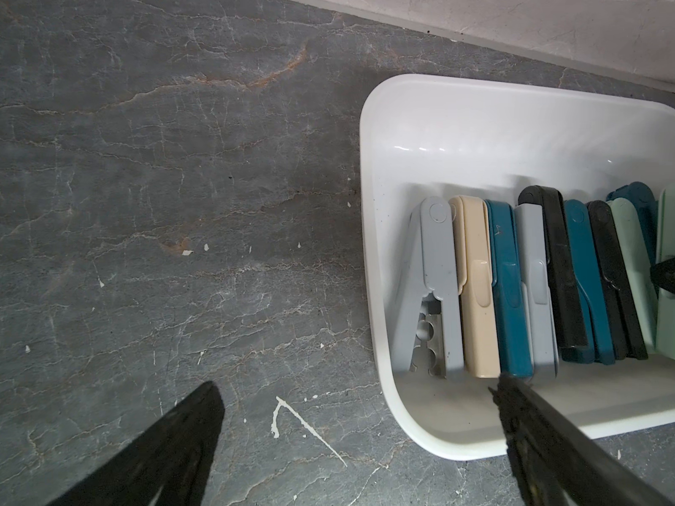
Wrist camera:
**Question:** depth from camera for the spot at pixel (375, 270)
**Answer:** Roughly 17.4 cm.

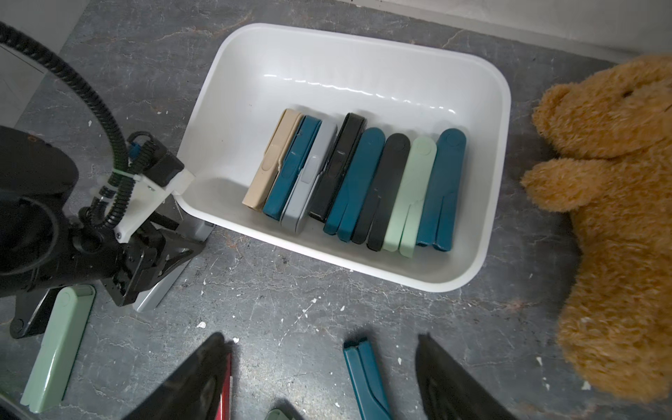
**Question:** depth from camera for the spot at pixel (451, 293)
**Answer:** Roughly 28.5 cm.

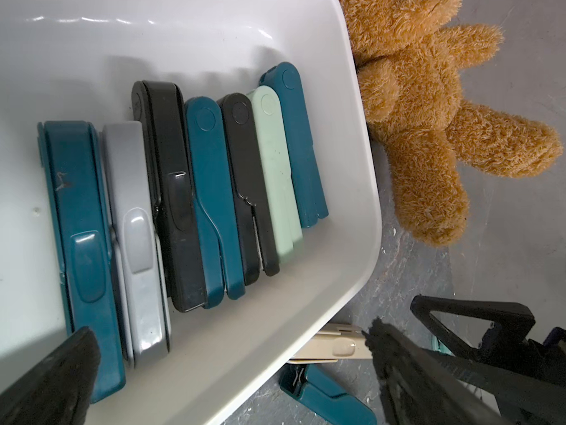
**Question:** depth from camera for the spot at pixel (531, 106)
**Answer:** Roughly 50.2 cm.

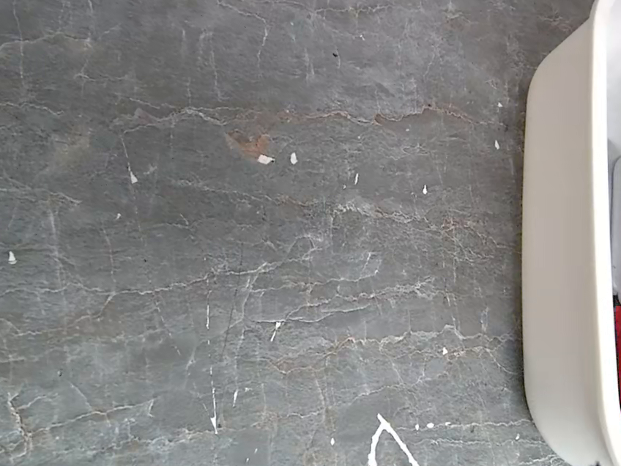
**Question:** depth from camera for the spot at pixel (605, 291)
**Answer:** Roughly 19.0 cm.

